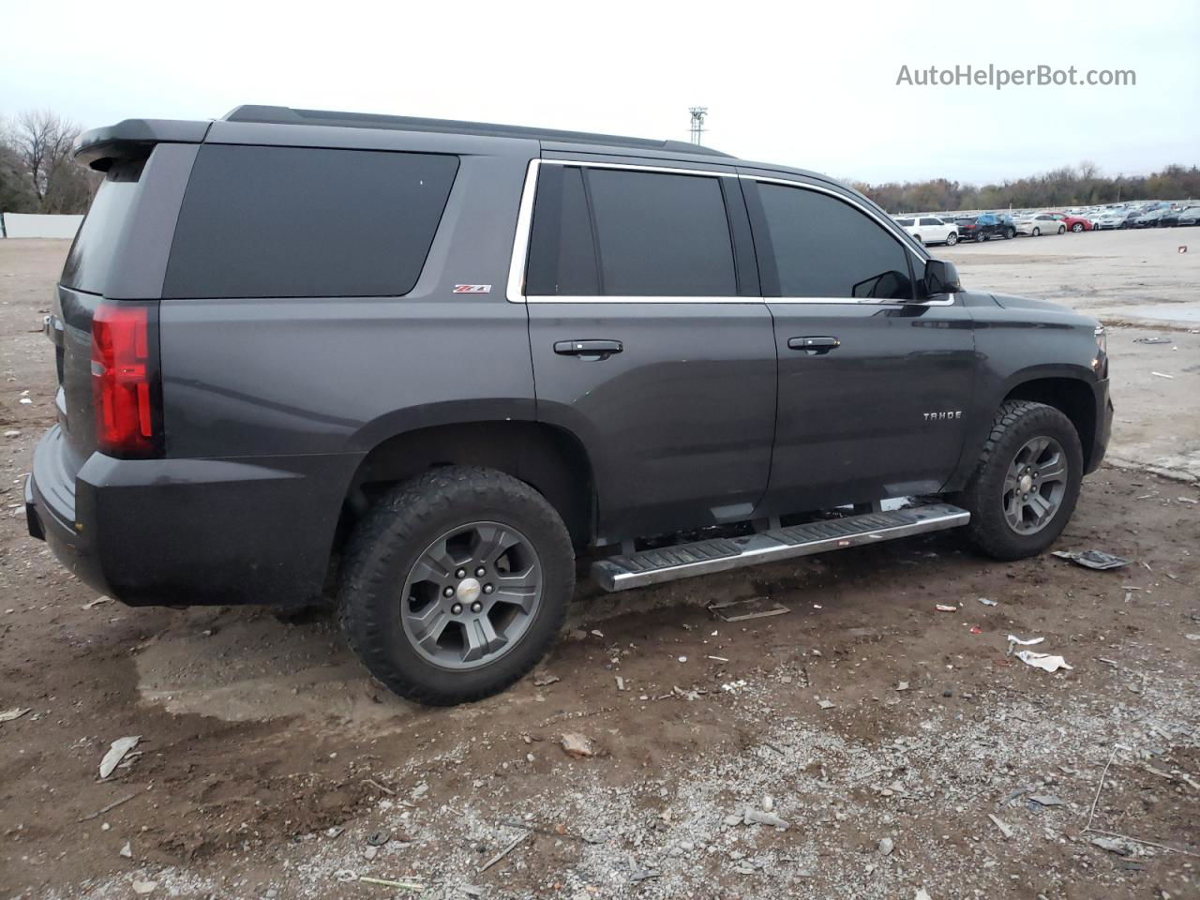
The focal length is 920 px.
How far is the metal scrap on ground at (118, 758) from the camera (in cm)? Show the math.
Edge pixels: (138, 735), (100, 779)
True span: about 20.0 cm
Span in pixels = sqrt((138 - 100)^2 + (779 - 735)^2) = 58 px
Distance from the camera = focal length * true span / span in pixels = 920 * 20.0 / 58 = 317.2 cm
